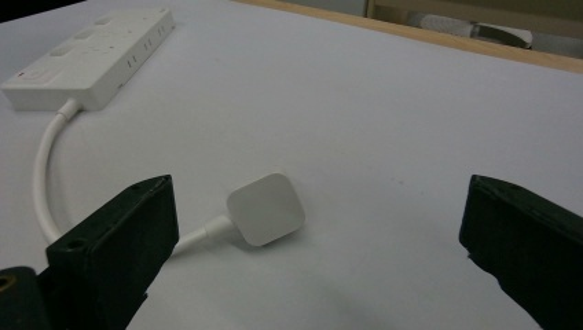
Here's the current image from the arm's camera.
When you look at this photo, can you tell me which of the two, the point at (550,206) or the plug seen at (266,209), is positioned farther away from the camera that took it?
the plug seen at (266,209)
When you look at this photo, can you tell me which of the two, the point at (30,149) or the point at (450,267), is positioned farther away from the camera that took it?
the point at (30,149)
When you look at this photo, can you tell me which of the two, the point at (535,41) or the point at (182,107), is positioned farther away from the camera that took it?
the point at (535,41)
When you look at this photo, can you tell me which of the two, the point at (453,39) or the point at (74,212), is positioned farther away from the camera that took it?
the point at (453,39)
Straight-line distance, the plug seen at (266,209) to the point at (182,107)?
0.165 m
